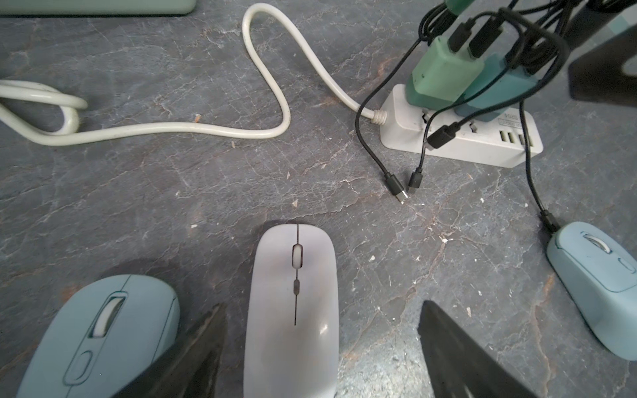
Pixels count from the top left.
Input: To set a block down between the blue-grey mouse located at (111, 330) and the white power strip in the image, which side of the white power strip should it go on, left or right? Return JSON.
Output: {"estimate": "left"}
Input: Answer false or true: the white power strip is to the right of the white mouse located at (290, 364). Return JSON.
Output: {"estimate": "true"}
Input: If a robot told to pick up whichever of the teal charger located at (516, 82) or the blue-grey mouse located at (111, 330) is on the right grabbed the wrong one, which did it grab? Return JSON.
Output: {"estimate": "the blue-grey mouse"}
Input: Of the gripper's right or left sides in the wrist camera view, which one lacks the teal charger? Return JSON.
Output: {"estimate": "left"}
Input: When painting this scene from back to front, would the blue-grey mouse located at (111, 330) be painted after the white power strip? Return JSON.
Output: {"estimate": "yes"}
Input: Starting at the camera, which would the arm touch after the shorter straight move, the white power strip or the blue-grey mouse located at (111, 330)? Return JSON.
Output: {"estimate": "the blue-grey mouse"}
